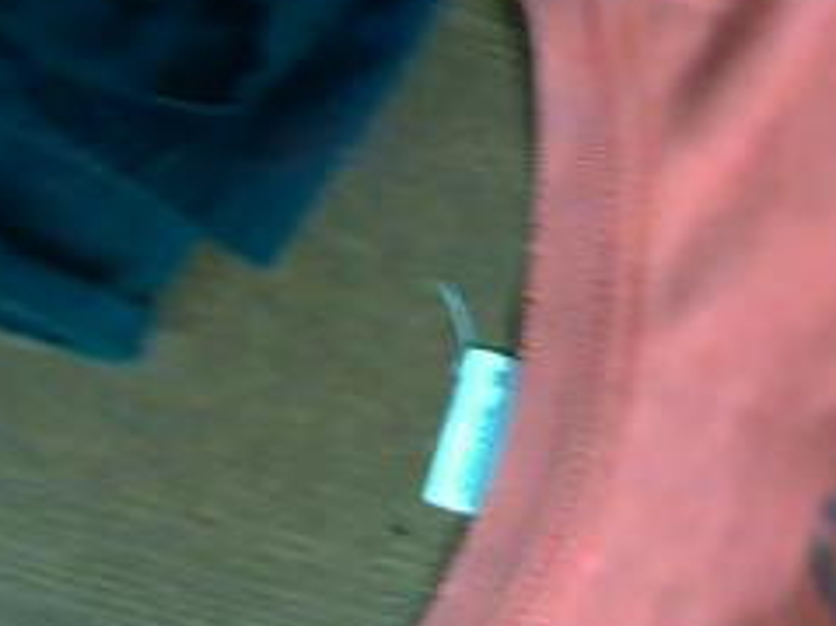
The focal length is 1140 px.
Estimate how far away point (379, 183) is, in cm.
23.1
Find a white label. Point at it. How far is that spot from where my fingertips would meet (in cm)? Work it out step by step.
Where the fingertips would meet: pixel (428, 589), depth ~ 9.5 cm
White label: pixel (473, 435), depth ~ 22.8 cm
Forward = object depth - fingertip depth = 22.8 - 9.5 = 13.3 cm
Right of the fingertips ~ 0.8 cm
Down from the fingertips ~ 1.6 cm
Distance = sqrt(forward**2 + right**2 + down**2) = sqrt(13.3**2 + 0.8**2 + 1.6**2) = 13.4 cm
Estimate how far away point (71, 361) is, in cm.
22.2
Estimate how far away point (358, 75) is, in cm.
18.9
